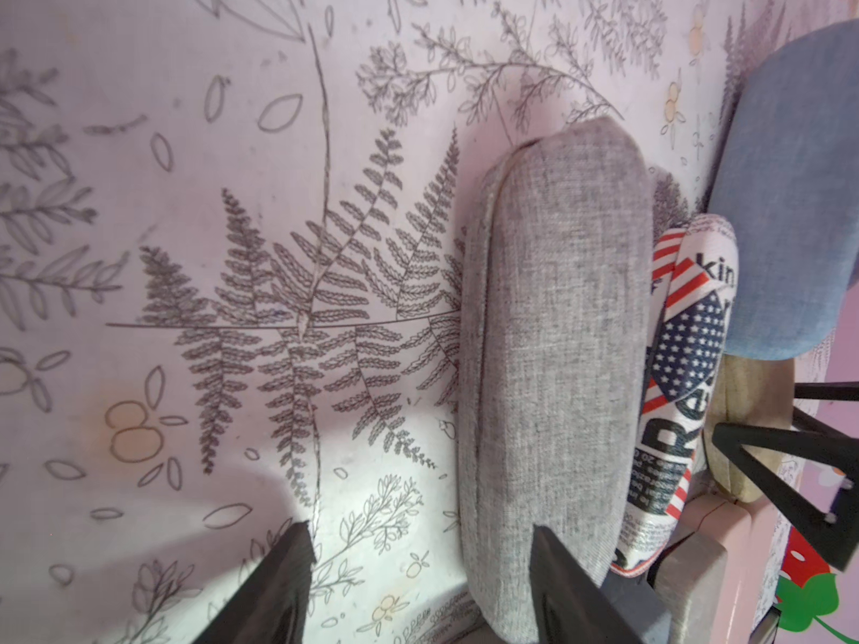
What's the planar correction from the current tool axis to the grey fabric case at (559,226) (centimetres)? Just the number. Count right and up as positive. (+3.5, +6.8)
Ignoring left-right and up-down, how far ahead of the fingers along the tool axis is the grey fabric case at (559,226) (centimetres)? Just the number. 3.8
